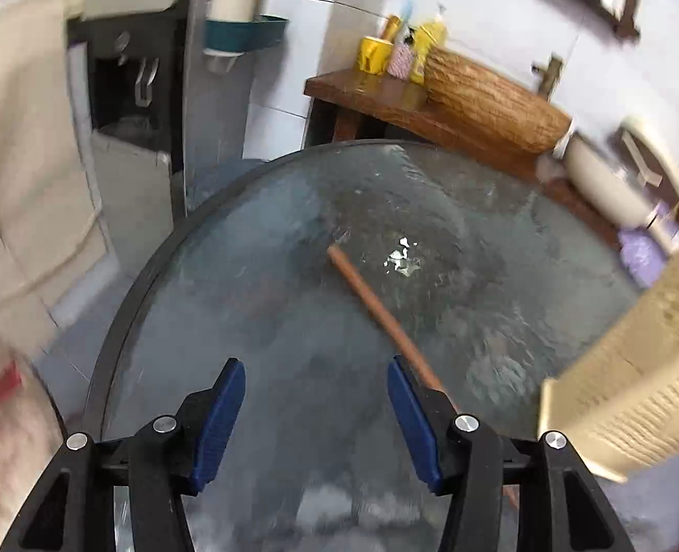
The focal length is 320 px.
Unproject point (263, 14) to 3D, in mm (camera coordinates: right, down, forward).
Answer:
(-160, -605, 534)

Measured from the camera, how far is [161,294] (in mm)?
177

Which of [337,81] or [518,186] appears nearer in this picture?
[518,186]

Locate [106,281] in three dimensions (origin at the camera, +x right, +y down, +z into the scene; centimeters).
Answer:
(-78.8, 1.7, 87.3)

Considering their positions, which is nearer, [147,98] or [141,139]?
[147,98]

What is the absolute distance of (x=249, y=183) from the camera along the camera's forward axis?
27.2cm

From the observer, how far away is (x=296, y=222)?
25.1 cm

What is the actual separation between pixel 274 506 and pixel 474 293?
21.4 cm

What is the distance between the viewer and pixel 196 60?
17.61 inches

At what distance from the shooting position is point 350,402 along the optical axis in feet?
0.54

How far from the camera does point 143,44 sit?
0.38m

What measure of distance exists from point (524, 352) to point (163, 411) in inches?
9.92

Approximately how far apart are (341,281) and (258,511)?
15.6 cm

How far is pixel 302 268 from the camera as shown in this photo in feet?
0.72

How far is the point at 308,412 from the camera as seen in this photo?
0.511 feet

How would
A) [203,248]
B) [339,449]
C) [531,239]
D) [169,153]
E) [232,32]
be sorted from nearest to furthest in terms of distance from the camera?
[339,449] < [203,248] < [531,239] < [232,32] < [169,153]

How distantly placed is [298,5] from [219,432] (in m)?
0.77

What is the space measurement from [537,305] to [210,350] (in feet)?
0.92

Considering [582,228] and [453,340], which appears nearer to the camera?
[453,340]

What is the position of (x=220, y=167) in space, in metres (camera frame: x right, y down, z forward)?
(-0.295, -0.274, 0.727)

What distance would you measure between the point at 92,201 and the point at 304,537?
96.1 centimetres

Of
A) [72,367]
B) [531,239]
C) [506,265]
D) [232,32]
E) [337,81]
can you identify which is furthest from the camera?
[72,367]

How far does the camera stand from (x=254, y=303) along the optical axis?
19.2cm
